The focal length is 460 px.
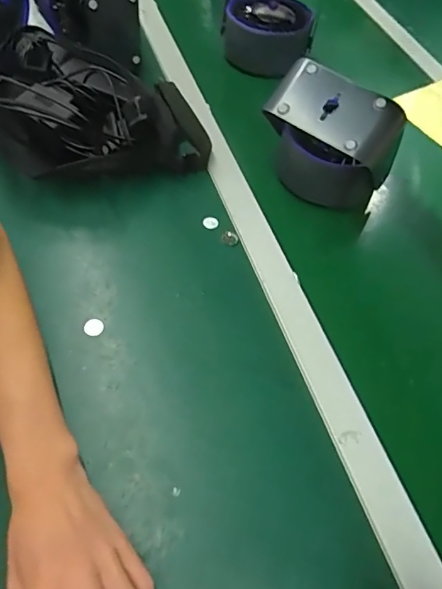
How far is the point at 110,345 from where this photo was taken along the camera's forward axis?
459 mm

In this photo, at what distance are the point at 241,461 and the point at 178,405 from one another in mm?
77

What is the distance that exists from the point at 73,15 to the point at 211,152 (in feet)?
0.96

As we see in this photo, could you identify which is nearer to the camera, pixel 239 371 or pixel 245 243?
pixel 239 371

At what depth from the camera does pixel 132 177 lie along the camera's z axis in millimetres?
563

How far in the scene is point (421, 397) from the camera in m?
0.47

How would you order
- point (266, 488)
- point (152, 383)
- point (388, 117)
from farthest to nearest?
point (388, 117)
point (152, 383)
point (266, 488)

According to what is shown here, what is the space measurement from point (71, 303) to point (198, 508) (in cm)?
23.7

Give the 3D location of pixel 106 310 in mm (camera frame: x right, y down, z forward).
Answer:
(-120, 17, 482)

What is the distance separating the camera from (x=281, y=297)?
50.4cm

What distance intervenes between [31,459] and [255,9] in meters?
0.77

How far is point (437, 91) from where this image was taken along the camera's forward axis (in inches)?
30.56

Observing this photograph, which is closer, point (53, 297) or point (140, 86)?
point (53, 297)

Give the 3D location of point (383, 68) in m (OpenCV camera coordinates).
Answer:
(0.319, -0.445, 0.889)

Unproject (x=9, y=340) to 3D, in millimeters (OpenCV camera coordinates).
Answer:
(-176, 38, 383)

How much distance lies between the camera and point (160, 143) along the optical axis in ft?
1.92

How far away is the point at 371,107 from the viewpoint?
487 mm

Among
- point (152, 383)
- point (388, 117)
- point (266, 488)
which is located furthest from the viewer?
point (388, 117)

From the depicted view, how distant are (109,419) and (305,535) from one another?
0.19 metres

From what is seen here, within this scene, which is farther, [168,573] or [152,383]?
[152,383]

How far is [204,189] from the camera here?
0.59m

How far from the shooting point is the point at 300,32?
707mm

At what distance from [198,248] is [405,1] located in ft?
3.10
